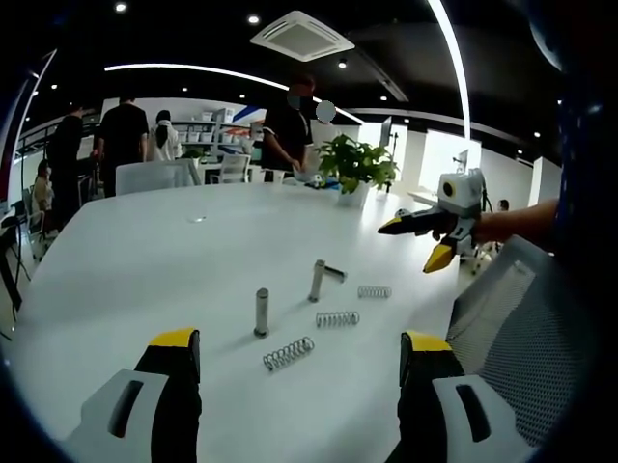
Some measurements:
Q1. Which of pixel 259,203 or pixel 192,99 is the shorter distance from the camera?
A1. pixel 259,203

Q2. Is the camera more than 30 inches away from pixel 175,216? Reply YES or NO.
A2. NO.

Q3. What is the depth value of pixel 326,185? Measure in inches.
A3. 52.4

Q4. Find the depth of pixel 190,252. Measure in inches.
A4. 13.3

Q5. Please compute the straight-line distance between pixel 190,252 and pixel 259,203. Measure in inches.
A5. 17.9

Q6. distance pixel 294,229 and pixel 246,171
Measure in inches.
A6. 113.1

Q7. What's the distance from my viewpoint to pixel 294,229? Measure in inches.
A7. 21.0

